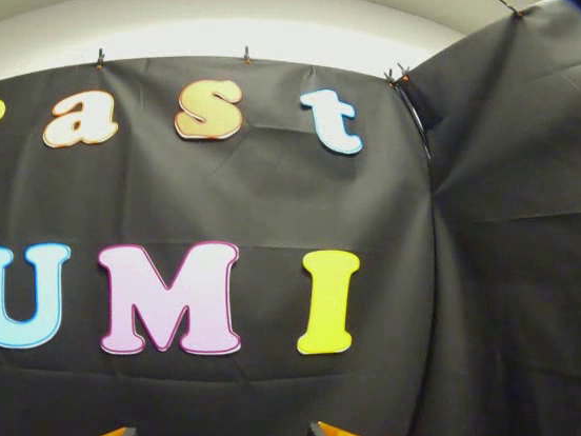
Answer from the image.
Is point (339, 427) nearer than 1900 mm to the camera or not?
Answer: yes
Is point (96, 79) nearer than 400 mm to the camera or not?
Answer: no
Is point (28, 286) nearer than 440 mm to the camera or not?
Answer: no
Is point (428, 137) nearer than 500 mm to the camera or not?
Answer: no
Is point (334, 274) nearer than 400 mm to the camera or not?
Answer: no
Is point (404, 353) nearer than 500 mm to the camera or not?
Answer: no
